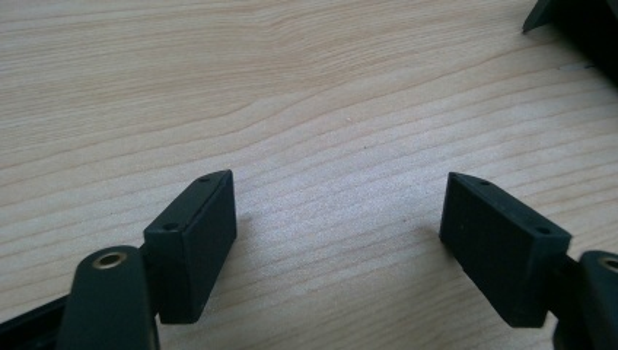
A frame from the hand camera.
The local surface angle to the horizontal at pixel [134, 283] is 39°.
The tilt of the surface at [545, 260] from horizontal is 41°.
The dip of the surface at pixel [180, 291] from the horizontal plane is 43°.
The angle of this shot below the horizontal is 62°.
